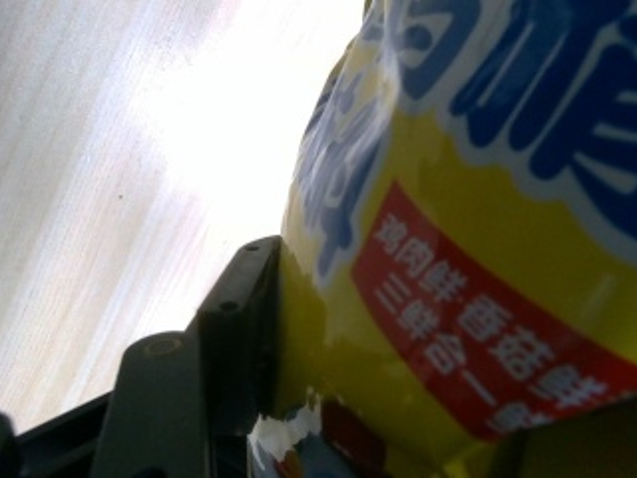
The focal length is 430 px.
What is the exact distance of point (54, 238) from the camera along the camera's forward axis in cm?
17.5

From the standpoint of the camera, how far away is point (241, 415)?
0.288 feet

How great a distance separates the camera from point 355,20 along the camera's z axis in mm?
355

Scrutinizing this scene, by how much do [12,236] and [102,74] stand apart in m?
0.066

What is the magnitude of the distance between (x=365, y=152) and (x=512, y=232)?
0.025 meters

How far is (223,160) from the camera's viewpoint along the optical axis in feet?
0.867

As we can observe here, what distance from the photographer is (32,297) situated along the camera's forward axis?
0.178 metres

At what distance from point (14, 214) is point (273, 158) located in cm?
19.3

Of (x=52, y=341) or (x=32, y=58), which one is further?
(x=52, y=341)

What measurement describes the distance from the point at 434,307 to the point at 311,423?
0.115ft

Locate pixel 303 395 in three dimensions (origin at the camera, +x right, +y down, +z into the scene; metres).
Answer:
(-0.003, 0.028, 0.079)

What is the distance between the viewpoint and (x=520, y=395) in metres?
0.052

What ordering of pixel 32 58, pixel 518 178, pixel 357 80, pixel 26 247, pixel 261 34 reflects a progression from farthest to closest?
pixel 261 34 > pixel 26 247 > pixel 32 58 > pixel 357 80 > pixel 518 178

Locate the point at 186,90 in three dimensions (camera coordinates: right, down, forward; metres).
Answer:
(-0.061, -0.069, 0.206)

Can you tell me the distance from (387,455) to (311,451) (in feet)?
0.051

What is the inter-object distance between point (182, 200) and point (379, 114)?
19.7 cm

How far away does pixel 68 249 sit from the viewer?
0.184 metres

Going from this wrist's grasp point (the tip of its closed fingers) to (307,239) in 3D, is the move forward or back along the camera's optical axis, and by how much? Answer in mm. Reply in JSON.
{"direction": "back", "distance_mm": 34}

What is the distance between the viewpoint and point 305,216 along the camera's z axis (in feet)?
0.260

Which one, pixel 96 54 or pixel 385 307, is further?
pixel 96 54

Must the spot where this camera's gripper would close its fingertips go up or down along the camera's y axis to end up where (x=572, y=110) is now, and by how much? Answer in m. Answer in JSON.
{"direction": "up", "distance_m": 0.020}

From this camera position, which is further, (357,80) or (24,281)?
(24,281)

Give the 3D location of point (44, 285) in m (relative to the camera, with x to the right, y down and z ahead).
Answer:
(-0.110, 0.019, 0.181)

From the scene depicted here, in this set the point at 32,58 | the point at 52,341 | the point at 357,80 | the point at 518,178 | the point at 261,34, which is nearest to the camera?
the point at 518,178

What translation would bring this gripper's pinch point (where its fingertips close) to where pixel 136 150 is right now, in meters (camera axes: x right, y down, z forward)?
(-0.096, -0.045, 0.083)

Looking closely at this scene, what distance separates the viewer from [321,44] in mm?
317

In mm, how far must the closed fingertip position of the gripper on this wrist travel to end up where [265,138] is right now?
209
